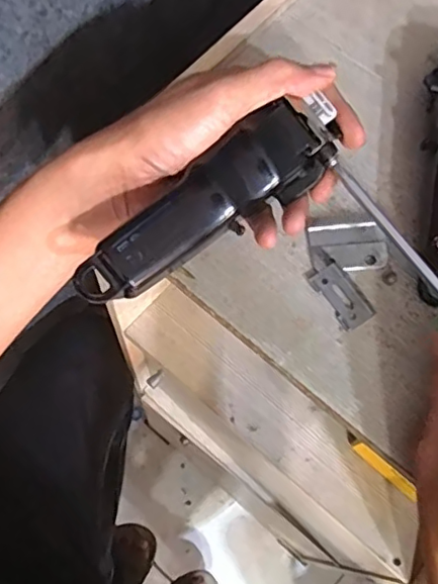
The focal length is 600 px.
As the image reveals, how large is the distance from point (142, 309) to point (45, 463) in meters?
0.200

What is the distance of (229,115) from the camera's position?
0.329 metres

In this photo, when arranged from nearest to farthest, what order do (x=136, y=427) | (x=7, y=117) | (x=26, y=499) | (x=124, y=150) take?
1. (x=124, y=150)
2. (x=7, y=117)
3. (x=26, y=499)
4. (x=136, y=427)

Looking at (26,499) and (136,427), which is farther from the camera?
(136,427)

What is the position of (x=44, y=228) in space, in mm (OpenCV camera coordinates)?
(-105, -37, 356)

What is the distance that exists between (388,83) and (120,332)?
359 millimetres

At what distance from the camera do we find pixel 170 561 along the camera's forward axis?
1.110 meters

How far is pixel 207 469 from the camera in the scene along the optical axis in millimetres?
1193

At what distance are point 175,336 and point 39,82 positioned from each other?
0.924 feet

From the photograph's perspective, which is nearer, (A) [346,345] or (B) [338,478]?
(A) [346,345]

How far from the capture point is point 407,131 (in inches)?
16.46

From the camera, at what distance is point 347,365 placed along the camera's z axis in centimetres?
36.0

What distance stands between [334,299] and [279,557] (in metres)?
0.899

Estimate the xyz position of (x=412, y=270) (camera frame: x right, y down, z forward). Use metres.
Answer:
(0.117, -0.012, 0.381)

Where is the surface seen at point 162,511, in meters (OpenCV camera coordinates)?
(-0.112, 0.433, 1.153)

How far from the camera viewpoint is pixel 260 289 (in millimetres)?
375

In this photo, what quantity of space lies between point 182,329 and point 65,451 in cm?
19.6

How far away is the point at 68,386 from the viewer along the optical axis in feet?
2.314

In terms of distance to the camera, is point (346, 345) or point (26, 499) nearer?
point (346, 345)

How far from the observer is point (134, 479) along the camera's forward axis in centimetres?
117.5

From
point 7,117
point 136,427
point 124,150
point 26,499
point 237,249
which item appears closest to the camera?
point 124,150

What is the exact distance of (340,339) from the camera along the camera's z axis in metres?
0.365

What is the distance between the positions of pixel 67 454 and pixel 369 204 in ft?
1.470
